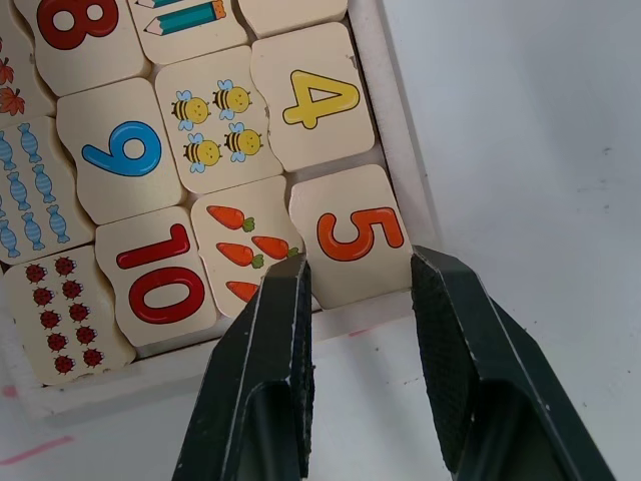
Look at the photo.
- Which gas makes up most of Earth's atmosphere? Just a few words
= nitrogen
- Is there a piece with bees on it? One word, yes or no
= Yes
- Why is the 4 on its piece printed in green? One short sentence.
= The 4 is actually yellow, not green.
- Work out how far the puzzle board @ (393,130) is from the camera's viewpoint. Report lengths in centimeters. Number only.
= 11
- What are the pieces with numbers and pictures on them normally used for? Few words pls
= learning numbers and counting
